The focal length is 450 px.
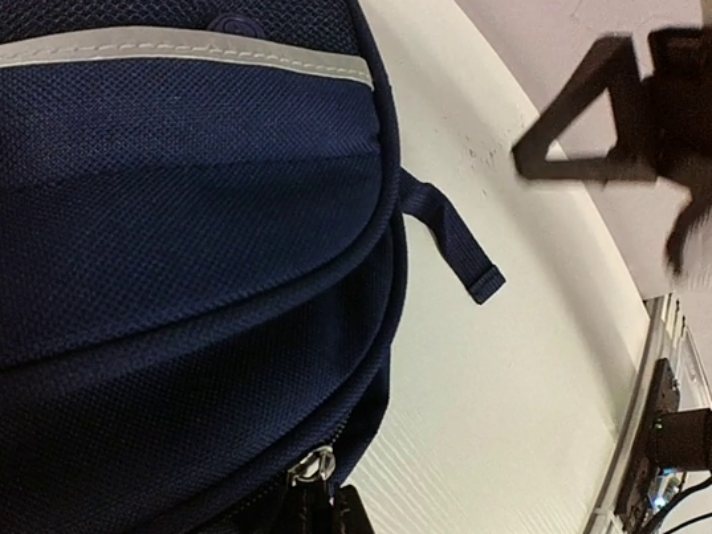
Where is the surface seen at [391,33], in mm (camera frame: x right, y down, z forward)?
(30, -184, 325)

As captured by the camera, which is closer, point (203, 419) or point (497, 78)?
point (203, 419)

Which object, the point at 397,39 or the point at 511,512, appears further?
the point at 397,39

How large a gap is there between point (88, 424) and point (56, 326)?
0.023 metres

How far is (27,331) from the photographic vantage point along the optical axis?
0.079 metres

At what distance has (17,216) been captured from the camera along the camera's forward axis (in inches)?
3.19

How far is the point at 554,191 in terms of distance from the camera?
0.397m

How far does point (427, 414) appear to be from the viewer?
0.241m

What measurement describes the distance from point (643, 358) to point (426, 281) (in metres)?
0.336

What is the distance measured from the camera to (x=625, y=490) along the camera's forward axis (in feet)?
1.057

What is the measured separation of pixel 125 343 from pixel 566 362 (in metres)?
0.335

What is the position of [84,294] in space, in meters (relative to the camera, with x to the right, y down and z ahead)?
(-0.060, 0.006, 0.087)

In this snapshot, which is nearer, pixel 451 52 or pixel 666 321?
pixel 451 52

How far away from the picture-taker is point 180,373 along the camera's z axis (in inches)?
3.98

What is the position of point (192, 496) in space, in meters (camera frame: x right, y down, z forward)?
(-0.040, 0.057, 0.097)

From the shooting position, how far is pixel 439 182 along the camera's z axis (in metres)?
0.300

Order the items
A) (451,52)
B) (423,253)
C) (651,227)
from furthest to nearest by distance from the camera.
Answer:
(651,227)
(451,52)
(423,253)

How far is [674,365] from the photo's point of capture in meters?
0.452

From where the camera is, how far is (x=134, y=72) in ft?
0.289

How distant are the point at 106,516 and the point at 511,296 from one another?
286 mm

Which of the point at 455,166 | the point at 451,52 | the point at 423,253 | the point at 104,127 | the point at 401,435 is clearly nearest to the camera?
the point at 104,127

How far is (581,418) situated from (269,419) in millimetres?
314
